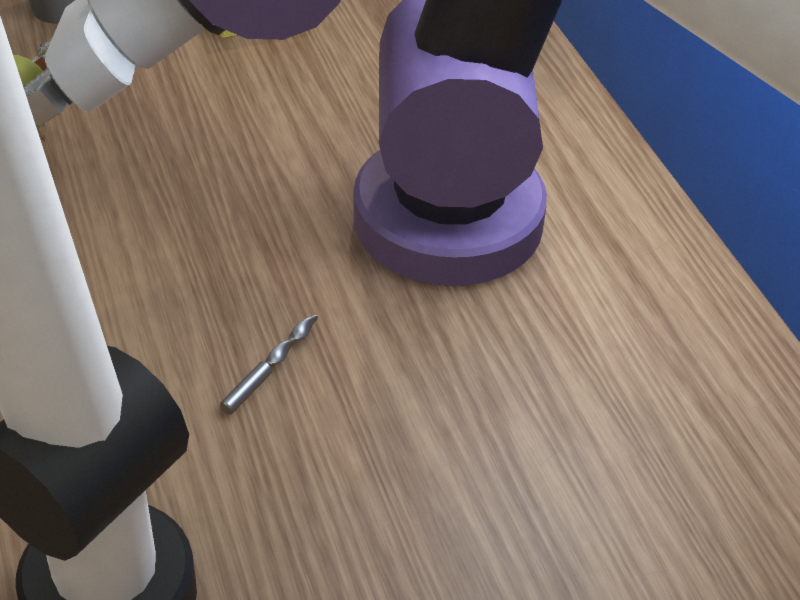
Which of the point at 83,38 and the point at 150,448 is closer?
the point at 150,448

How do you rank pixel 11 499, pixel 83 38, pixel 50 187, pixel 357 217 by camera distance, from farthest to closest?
pixel 357 217 > pixel 83 38 > pixel 11 499 > pixel 50 187

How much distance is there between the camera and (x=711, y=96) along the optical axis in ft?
3.878

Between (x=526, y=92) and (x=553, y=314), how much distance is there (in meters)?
0.162

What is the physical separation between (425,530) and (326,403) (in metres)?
0.117

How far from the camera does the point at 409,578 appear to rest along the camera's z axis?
2.581 feet

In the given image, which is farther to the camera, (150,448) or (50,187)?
(150,448)

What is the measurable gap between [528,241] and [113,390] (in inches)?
15.69

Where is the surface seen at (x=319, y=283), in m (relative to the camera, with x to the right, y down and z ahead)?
(-0.057, -0.012, 0.960)

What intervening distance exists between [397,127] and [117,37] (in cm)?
19.0

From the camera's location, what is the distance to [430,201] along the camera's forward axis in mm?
919

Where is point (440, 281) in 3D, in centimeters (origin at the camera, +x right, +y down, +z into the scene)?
(2.8, -1.3, 95.5)

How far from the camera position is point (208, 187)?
1031 mm

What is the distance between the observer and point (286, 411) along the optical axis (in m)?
0.874

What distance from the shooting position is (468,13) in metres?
0.843

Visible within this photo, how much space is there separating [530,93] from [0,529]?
1.394 feet

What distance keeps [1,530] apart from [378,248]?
0.322 meters

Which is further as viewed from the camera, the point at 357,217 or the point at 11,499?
the point at 357,217

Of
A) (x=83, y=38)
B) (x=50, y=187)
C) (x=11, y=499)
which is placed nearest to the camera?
(x=50, y=187)

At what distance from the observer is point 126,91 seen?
1114 millimetres

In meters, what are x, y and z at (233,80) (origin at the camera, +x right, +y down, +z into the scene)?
(-0.138, -0.182, 1.130)

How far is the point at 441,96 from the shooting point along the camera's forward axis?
858mm

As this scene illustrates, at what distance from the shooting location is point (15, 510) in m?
0.663
